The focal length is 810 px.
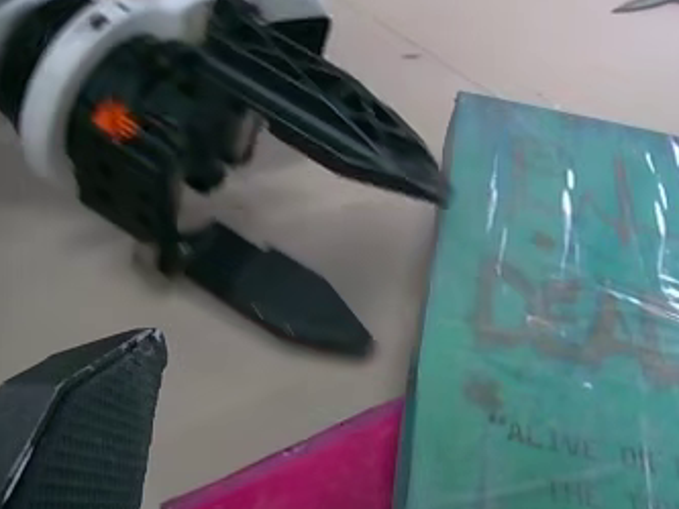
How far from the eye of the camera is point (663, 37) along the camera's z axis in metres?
0.51

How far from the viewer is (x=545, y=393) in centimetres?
21.2

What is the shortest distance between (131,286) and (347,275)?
2.78 inches

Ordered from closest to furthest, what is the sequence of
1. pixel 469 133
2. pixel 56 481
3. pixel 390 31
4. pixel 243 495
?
pixel 56 481
pixel 243 495
pixel 469 133
pixel 390 31

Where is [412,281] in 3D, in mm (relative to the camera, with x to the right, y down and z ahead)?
(25, 10, 274)

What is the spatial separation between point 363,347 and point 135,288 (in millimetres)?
74

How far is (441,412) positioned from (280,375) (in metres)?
0.06

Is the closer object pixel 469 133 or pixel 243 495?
pixel 243 495

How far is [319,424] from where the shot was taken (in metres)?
0.23

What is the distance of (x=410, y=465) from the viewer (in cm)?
19.3

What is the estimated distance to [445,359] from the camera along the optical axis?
8.64 inches

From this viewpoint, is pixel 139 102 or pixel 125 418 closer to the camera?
pixel 125 418

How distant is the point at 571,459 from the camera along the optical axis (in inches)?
7.71

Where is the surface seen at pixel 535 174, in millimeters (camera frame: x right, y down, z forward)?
(69, -28, 283)

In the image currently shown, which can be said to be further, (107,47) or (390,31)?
(390,31)

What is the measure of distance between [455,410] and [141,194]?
10.8 centimetres

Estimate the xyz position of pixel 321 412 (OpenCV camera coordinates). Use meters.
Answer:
(-0.005, 0.046, 0.232)

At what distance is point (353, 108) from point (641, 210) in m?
0.11

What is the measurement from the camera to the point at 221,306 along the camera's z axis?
25.7 cm

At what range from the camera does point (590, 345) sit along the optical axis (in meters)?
0.23

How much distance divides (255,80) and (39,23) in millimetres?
67

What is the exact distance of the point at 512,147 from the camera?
294mm

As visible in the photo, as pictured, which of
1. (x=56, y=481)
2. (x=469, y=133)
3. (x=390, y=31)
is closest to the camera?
(x=56, y=481)
